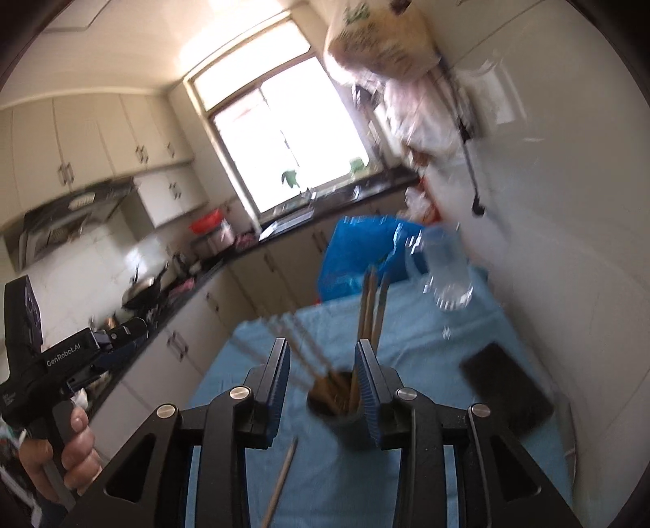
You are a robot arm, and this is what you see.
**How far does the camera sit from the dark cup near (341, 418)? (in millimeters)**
~240 mm

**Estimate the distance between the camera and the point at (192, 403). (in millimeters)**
~504 mm

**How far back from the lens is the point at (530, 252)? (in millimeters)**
~362 mm

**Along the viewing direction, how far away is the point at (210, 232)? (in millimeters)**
~1644 mm

